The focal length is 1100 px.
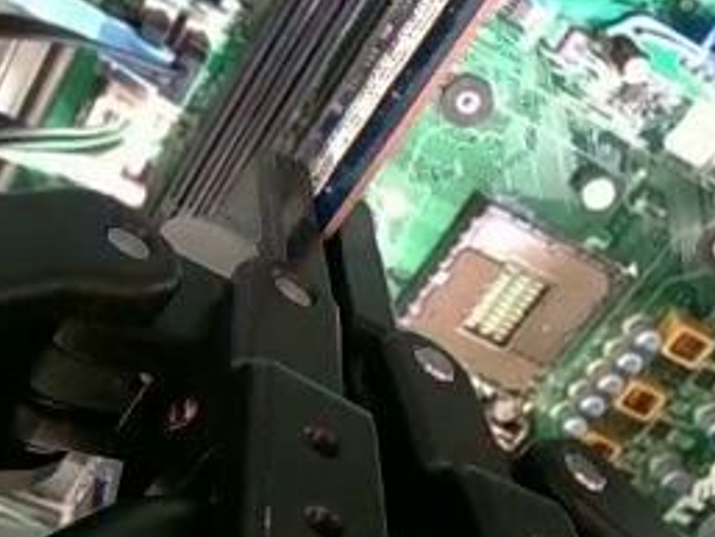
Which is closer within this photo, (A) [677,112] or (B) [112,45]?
(B) [112,45]

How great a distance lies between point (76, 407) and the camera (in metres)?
0.106

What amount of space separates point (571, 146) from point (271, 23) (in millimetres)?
76

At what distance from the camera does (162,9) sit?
225mm

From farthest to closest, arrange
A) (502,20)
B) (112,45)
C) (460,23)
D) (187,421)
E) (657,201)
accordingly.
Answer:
(657,201), (502,20), (112,45), (460,23), (187,421)

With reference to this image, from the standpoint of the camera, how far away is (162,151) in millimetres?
238

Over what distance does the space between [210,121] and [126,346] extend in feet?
0.448

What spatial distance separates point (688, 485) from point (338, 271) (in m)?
0.202

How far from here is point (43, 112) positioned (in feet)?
0.804

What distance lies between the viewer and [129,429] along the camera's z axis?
0.358 feet

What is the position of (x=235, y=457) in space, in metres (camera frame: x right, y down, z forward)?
(-0.010, 0.015, 0.087)

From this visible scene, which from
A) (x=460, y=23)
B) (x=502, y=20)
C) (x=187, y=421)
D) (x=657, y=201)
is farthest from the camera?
(x=657, y=201)

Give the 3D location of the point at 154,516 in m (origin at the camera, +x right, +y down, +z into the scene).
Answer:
(-0.016, 0.019, 0.084)

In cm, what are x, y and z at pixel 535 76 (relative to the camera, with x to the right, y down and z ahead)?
(3.9, -4.3, 24.9)

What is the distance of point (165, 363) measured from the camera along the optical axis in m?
0.111

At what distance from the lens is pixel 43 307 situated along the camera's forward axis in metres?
0.096

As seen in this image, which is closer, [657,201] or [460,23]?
[460,23]

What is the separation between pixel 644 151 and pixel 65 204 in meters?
0.181

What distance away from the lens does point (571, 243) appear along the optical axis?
10.62 inches

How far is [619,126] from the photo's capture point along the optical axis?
0.844ft

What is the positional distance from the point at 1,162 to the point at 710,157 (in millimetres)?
166

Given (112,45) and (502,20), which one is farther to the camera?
(502,20)
